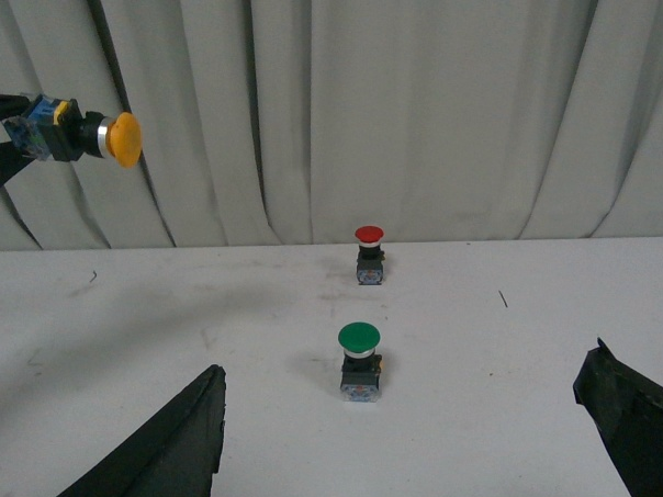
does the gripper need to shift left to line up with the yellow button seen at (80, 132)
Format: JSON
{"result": true}

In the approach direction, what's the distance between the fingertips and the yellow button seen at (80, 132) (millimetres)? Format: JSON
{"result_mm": 213}

